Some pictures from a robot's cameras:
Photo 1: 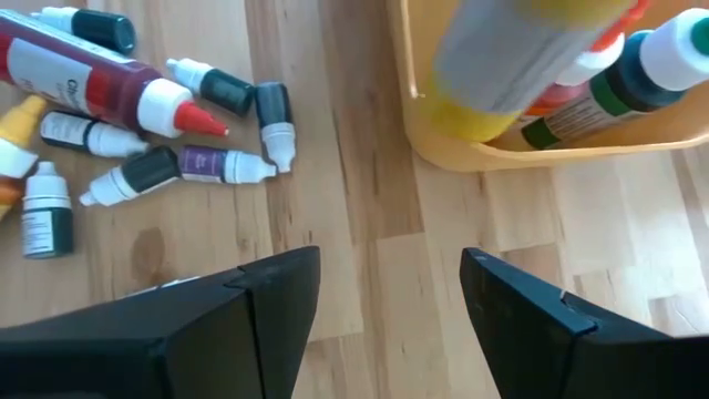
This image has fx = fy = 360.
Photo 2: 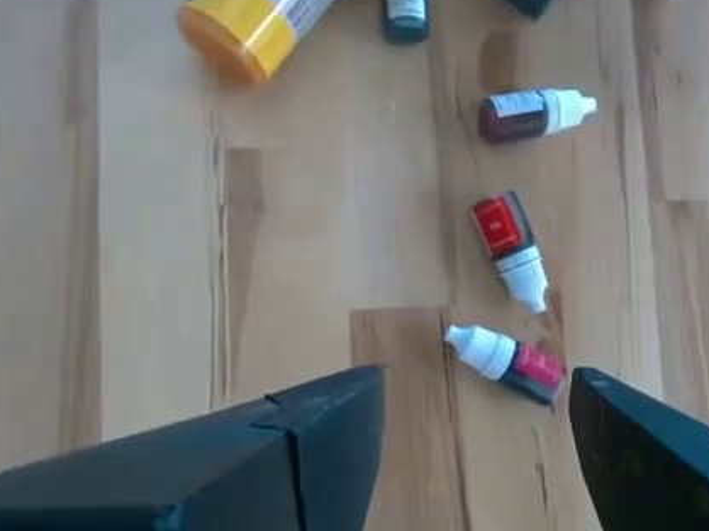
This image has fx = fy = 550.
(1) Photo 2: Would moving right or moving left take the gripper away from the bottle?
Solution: left
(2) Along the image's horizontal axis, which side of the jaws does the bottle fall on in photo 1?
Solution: left
